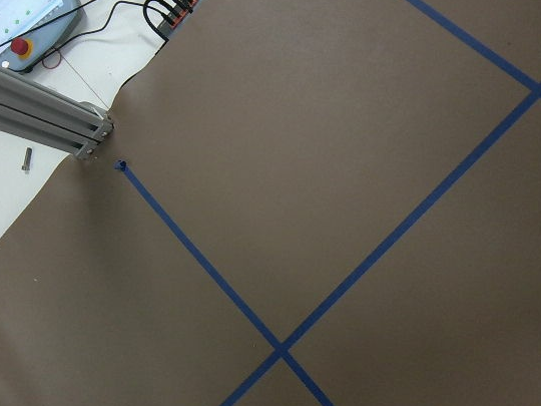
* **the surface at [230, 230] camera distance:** 572 mm
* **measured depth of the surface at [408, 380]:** 486 mm
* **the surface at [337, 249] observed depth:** 527 mm
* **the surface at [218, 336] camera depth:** 559 mm
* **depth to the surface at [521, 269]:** 466 mm
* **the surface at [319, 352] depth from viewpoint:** 518 mm
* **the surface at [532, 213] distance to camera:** 469 mm
